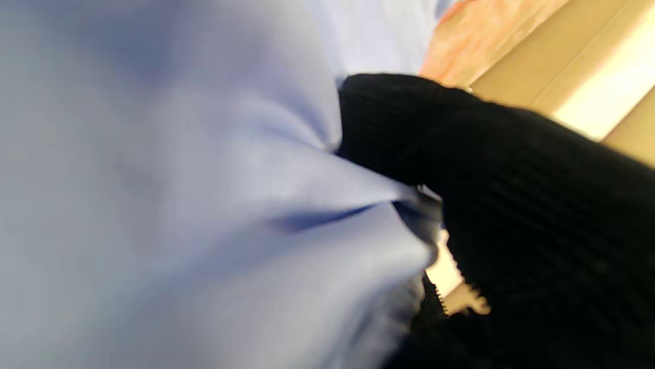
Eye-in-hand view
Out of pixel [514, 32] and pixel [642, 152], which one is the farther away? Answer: Pixel [514, 32].
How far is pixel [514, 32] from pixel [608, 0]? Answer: 12 cm.
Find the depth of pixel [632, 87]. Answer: 34 cm.
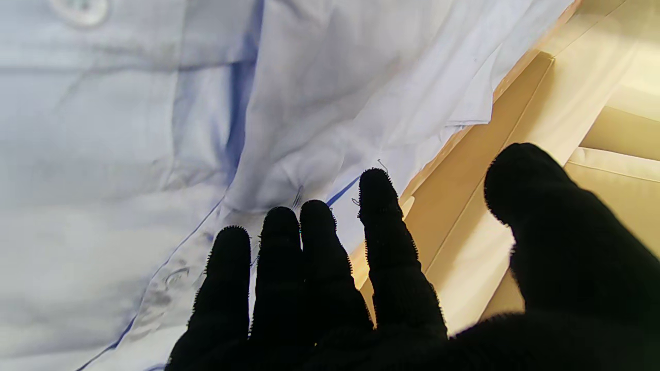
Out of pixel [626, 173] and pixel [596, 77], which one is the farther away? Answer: Pixel [596, 77].
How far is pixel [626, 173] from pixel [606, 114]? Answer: 11 cm.
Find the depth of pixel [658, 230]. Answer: 32 cm.
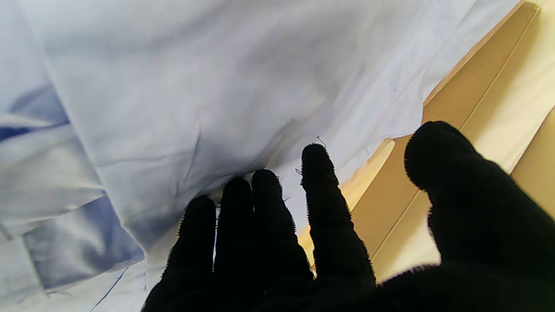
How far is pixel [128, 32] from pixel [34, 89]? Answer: 3 cm.
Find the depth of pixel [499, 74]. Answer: 38 cm.
